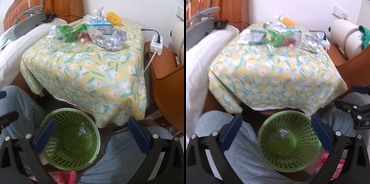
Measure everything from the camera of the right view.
Q1. What's the range from the camera to the green perforated basket located at (304, 158) in cm?
A1. In this image, the depth of the green perforated basket located at (304, 158) is roughly 30.5 centimetres.

Q2. The point at (255, 65) — depth in cm?
A2. As far as I can tell, the point at (255, 65) is 20.2 centimetres from the camera.

Q3. Which is more close to camera, the point at (305, 39) or the point at (272, 150)?
A3. Between the point at (305, 39) and the point at (272, 150), the one closer to the camera is the point at (305, 39).

Q4. Work out how far the point at (308, 56) is from the camera's viewpoint. Use cm.
A4. The estimated depth of the point at (308, 56) from the camera is 24.3 centimetres.

Q5. Is the point at (287, 17) more in the foreground than the point at (251, 32)?
A5. No

Q6. What's the camera's distance to the point at (290, 40) in cm?
A6. Looking through the camera, the point at (290, 40) is about 24.5 centimetres away.

